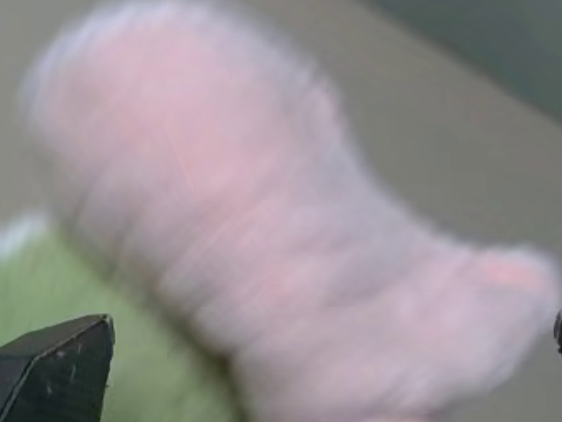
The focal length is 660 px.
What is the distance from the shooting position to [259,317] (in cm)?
12.6

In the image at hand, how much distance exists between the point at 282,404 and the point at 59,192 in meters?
0.06

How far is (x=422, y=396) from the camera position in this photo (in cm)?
13.1

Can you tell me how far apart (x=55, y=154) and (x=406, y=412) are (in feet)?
0.29

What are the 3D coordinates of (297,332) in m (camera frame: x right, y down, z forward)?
(0.003, 0.024, 0.128)

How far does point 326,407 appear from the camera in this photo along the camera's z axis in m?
0.13

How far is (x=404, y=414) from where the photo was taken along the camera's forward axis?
5.13 inches

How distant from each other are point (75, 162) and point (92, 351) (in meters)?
0.05

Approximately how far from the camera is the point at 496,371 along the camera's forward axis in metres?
0.13

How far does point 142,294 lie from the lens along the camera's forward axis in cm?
14.8

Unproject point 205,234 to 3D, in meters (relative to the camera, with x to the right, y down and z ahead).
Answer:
(-0.014, 0.005, 0.127)

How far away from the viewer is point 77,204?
0.13m

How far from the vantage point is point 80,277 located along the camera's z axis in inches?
6.42

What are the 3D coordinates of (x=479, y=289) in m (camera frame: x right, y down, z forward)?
(0.042, 0.017, 0.140)

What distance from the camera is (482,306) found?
135mm
